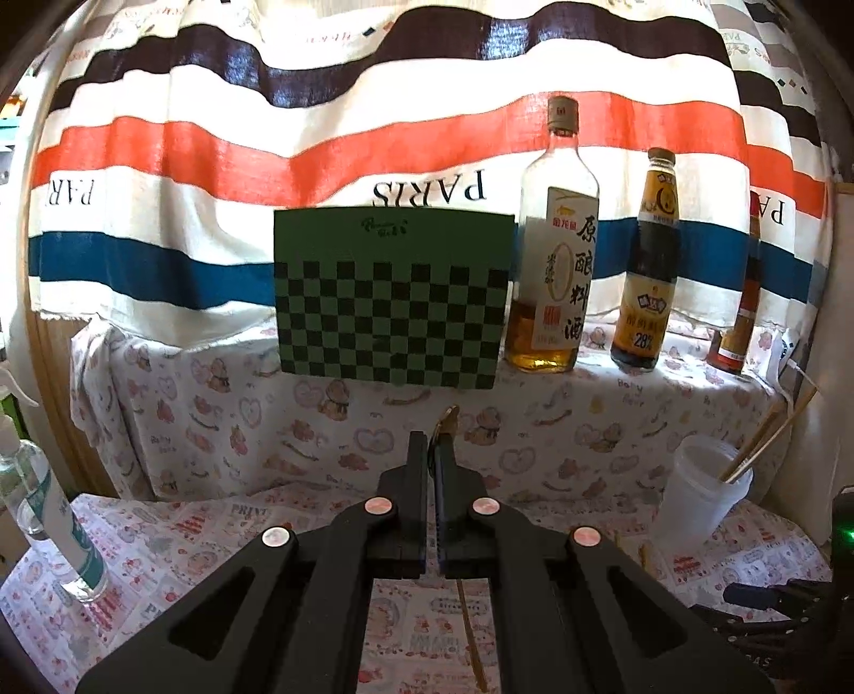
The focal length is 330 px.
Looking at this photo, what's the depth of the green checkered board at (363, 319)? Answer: 23 cm
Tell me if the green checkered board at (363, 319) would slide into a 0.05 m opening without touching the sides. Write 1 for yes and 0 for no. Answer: 0
